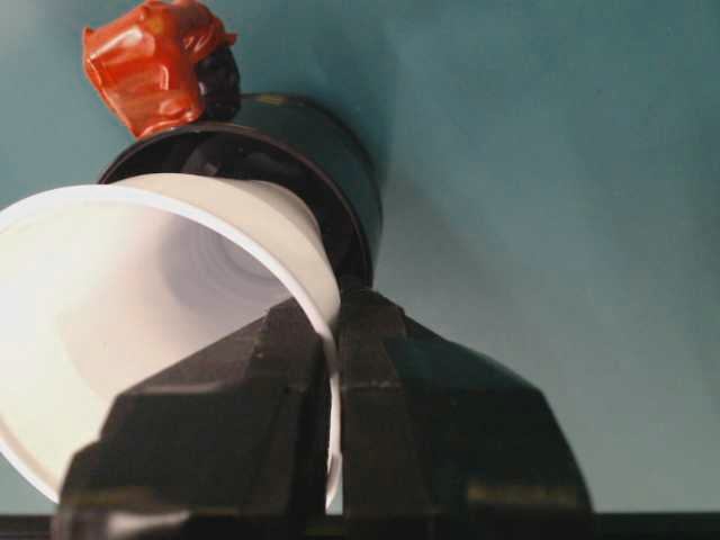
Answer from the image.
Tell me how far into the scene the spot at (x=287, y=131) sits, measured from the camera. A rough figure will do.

Looks like 7 in.

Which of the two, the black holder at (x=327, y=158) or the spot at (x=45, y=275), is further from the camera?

The black holder at (x=327, y=158) is more distant.

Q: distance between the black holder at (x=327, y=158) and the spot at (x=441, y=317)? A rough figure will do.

4 in or so.

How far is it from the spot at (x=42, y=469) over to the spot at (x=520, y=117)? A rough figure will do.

I'd say 6 in.

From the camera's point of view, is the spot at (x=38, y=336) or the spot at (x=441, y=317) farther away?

The spot at (x=441, y=317) is the farther one.

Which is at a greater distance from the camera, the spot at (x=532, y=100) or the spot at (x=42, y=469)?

Farther: the spot at (x=532, y=100)

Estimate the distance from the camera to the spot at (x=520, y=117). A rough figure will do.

Roughly 9 in.

